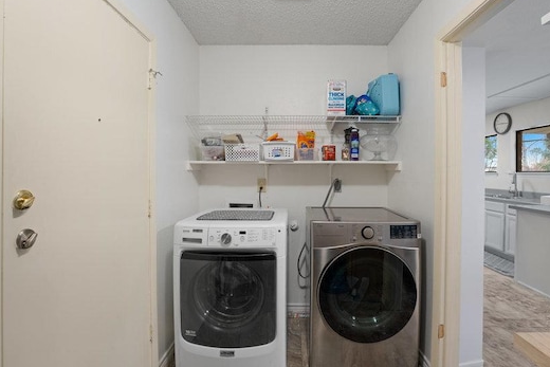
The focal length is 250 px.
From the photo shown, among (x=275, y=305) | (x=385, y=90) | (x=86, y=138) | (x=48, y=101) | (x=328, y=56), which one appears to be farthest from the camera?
(x=328, y=56)

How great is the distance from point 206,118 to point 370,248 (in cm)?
165

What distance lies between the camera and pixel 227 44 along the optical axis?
7.41 feet

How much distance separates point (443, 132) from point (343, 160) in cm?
78

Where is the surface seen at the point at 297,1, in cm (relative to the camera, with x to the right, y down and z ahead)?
(16, -122, 164)

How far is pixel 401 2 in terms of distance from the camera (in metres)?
1.61

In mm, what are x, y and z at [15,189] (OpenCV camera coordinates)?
(-789, 15, 842)

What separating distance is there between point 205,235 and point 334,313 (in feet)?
3.00

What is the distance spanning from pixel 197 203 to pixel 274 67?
4.56 ft

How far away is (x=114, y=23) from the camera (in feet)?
3.99

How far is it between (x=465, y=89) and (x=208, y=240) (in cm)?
185

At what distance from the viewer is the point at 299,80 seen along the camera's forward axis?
2.23 m

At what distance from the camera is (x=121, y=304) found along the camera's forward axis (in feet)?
4.36

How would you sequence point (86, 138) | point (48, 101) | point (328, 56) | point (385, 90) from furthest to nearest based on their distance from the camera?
point (328, 56) > point (385, 90) > point (86, 138) > point (48, 101)

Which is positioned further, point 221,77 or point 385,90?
point 221,77

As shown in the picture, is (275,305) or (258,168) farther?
(258,168)

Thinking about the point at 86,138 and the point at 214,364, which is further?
the point at 214,364

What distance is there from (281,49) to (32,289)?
221 cm

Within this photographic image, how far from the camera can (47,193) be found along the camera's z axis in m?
0.94

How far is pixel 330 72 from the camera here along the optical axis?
2.22 meters

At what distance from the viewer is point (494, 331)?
2.01m

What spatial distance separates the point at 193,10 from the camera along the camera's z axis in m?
1.79

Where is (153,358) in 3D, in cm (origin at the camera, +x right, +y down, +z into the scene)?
(-71, 103, 162)
